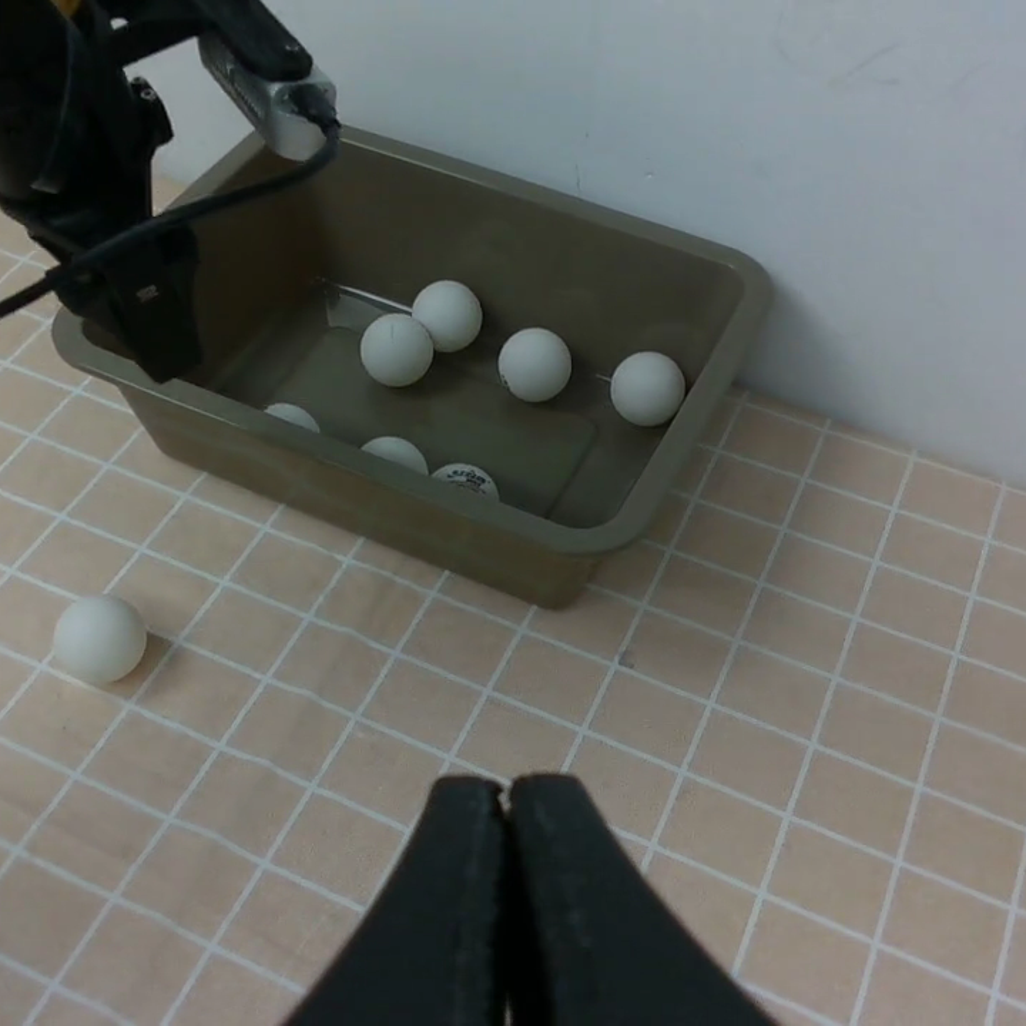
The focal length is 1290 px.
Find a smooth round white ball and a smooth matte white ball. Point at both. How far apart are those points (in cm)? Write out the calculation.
Smooth round white ball: pixel (101, 636), depth ~ 58.0 cm
Smooth matte white ball: pixel (646, 379), depth ~ 68.7 cm
Offset across the image ~ 29.0 cm
Depth offset = 68.7 - 58.0 = 10.7 cm
Total distance = sqrt(offset across the image**2 + depth offset**2) = sqrt(29.0**2 + 10.7**2) = 30.9 cm
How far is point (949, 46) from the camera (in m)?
0.556
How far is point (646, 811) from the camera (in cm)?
56.4
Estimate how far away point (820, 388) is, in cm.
71.5
